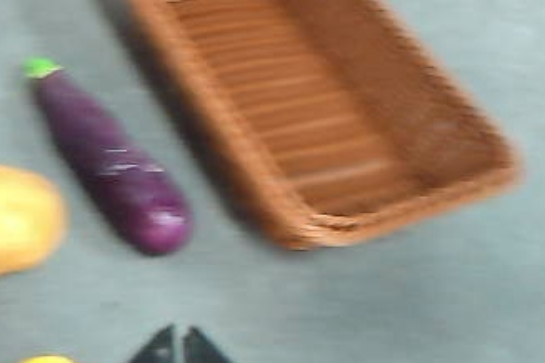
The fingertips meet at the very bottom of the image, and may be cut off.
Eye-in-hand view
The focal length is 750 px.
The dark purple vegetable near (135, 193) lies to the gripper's left.
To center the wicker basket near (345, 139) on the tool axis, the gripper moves 0.119 meters right and 0.077 meters down.
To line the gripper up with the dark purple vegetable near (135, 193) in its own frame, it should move 0.024 meters left and 0.070 meters down.
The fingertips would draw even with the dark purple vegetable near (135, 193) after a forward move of 0.273 meters.
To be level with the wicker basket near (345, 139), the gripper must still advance 0.407 meters.
